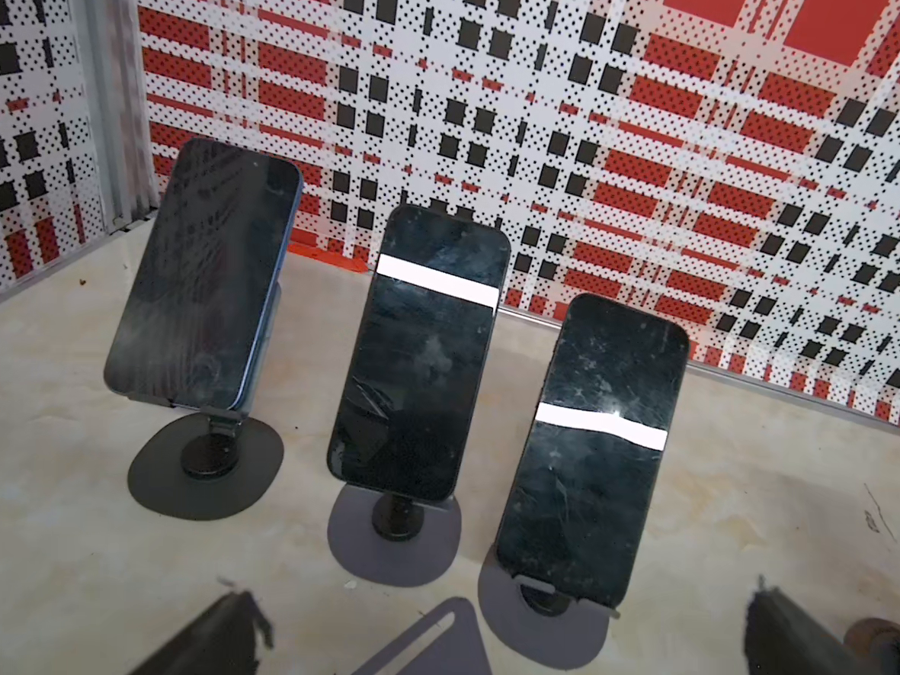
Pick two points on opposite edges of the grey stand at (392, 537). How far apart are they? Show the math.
Actual span: about 8.2 cm
Edge pixels: (328, 529), (458, 546)
Apparent span = sqrt((458 - 328)^2 + (546 - 529)^2) = 131 px
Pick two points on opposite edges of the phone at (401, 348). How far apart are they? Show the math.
Actual span: about 7.1 cm
Edge pixels: (358, 337), (482, 370)
Apparent span = sqrt((482 - 358)^2 + (370 - 337)^2) = 128 px
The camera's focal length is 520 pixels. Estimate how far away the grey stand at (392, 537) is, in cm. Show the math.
Distance = focal length * actual span / apparent span = 520 * 8.2 / 131 = 32.5 cm
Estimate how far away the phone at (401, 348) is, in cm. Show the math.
Distance = focal length * actual span / apparent span = 520 * 7.1 / 128 = 28.8 cm
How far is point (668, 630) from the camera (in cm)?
32.3
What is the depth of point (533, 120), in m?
0.524
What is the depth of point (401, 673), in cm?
16.8
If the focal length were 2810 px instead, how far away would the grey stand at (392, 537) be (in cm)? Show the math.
Distance = focal length * actual span / apparent span = 2810 * 8.2 / 131 = 175.9 cm
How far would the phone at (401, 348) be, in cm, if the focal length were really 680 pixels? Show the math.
Distance = focal length * actual span / apparent span = 680 * 7.1 / 128 = 37.7 cm
